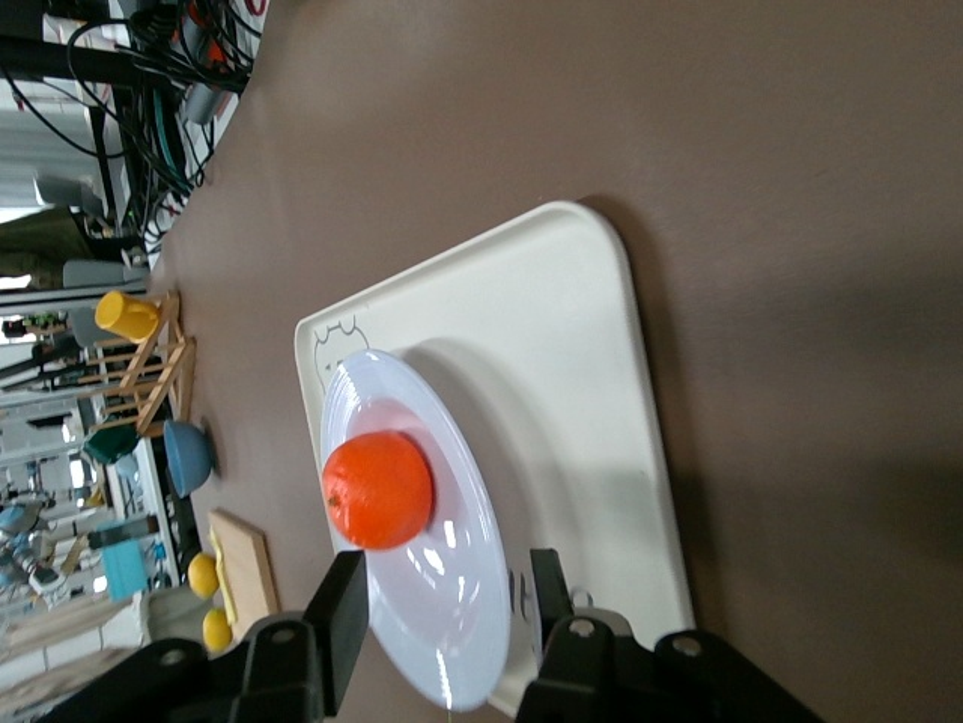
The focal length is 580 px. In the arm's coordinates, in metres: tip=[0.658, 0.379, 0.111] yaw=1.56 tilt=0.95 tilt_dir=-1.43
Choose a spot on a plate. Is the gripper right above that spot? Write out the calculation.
Plate: pixel (452, 603)
Where the gripper would land: (687, 472)
Offset right in the picture ≈ -0.143 m
Offset up in the picture ≈ -0.133 m
Picture right, in the arm's axes = (cos(yaw), sin(yaw)) = (cos(1.56), sin(1.56)) = (0.011, 1.000)
Picture up, in the arm's axes = (-sin(yaw), cos(yaw)) = (-1.000, 0.011)
Move = offset right * picture right + offset up * picture up = -0.143 * (0.011, 1.000) + (-0.133) * (-1.000, 0.011) = (0.131, -0.144) m
Goal = tip + move = (0.658, 0.379) + (0.131, -0.144) = (0.789, 0.235) m
Distance to move = sqrt(0.131^2 + (-0.144)^2) = 0.195 m
Lined up (within 0.02 m)? 0.195 >= 0.02, so no
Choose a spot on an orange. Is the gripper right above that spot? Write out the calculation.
Orange: pixel (378, 490)
Where the gripper would land: (687, 472)
Offset right in the picture ≈ -0.166 m
Offset up in the picture ≈ -0.055 m
Picture right, in the arm's axes = (cos(yaw), sin(yaw)) = (cos(1.56), sin(1.56)) = (0.011, 1.000)
Picture up, in the arm's axes = (-sin(yaw), cos(yaw)) = (-1.000, 0.011)
Move = offset right * picture right + offset up * picture up = -0.166 * (0.011, 1.000) + (-0.055) * (-1.000, 0.011) = (0.053, -0.167) m
Goal = tip + move = (0.658, 0.379) + (0.053, -0.167) = (0.711, 0.212) m
Distance to move = sqrt(0.053^2 + (-0.167)^2) = 0.175 m
Lined up (within 0.02 m)? 0.175 >= 0.02, so no
